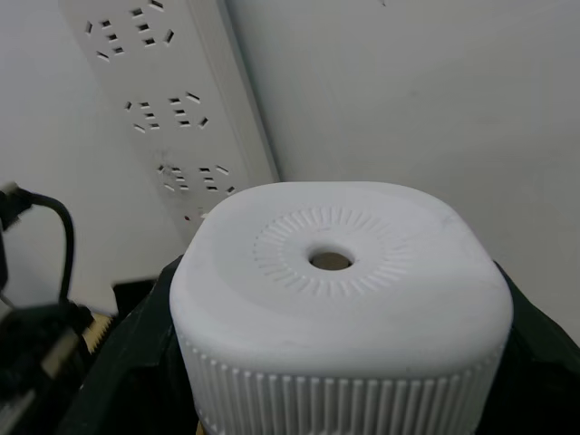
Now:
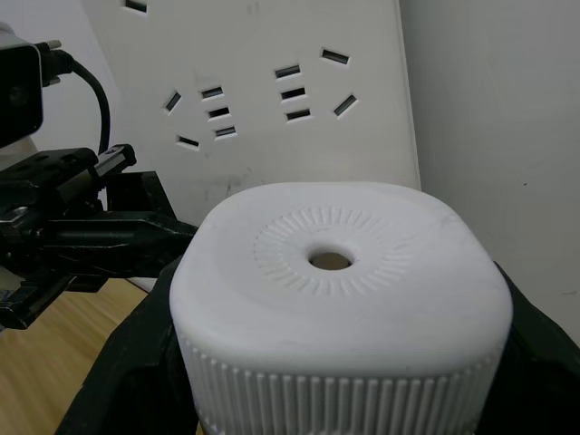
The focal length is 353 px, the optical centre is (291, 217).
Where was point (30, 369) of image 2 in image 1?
out of view
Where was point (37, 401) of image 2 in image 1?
out of view
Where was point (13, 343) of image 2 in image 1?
out of view
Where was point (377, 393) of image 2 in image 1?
on the gripper
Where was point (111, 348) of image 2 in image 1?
on the gripper
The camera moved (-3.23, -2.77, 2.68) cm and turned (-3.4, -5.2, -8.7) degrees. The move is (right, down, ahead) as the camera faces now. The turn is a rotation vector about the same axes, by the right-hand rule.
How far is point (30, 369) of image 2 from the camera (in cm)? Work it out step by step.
In image 1: out of view, so can't triangulate
Estimated depth ≈ 39.6 cm
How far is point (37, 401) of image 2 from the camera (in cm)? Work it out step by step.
In image 1: out of view, so can't triangulate
Estimated depth ≈ 35.8 cm
